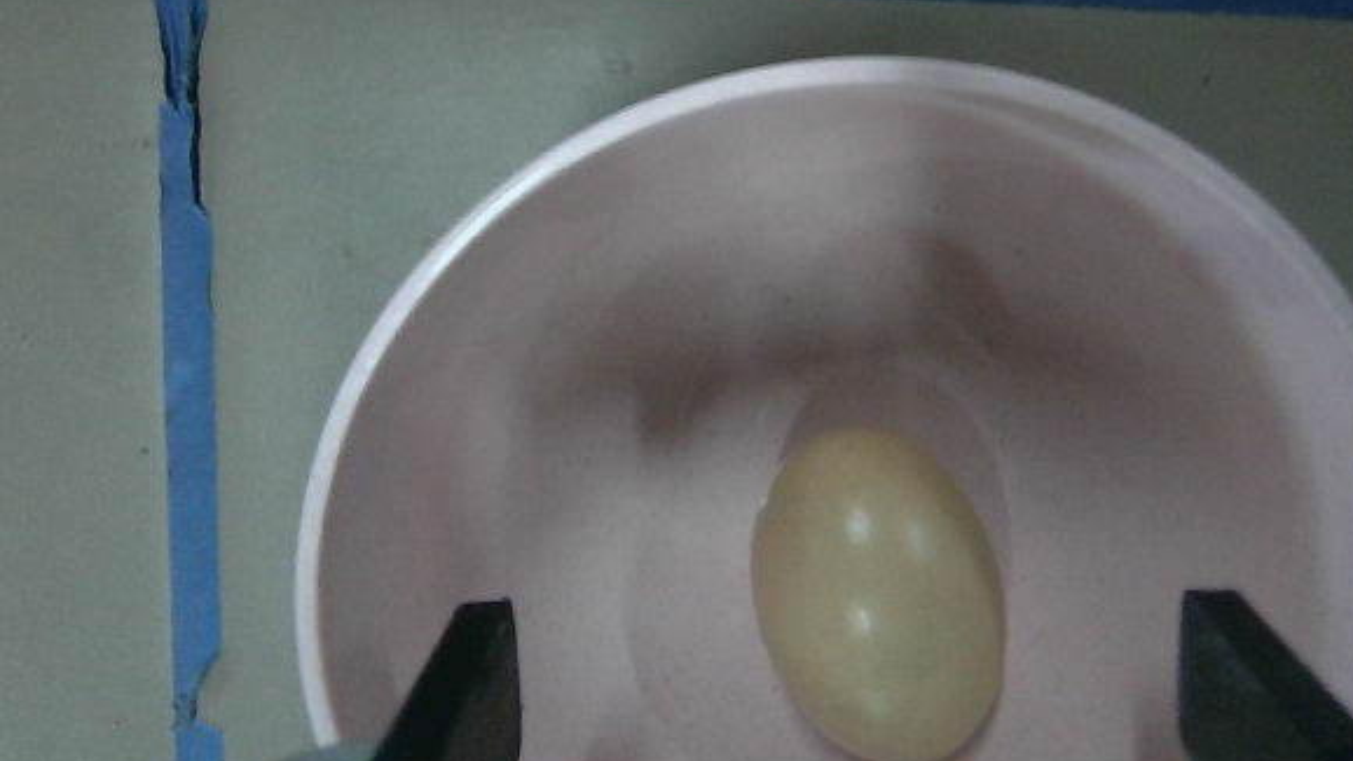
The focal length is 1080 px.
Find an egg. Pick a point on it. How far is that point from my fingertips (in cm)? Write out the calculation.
Where the fingertips would meet: pixel (839, 624), depth ~ 16.0 cm
Egg: pixel (871, 565), depth ~ 18.0 cm
Forward = object depth - fingertip depth = 18.0 - 16.0 = 2.0 cm
Right of the fingertips ~ 0.7 cm
Down from the fingertips ~ -0.3 cm
Straight-line distance = sqrt(forward**2 + right**2 + down**2) = sqrt(2.0**2 + 0.7**2 + (-0.3)**2) = 2.1 cm
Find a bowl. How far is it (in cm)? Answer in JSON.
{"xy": [970, 261], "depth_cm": 19.3}
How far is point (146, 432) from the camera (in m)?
0.212
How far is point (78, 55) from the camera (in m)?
0.201
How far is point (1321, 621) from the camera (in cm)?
15.7
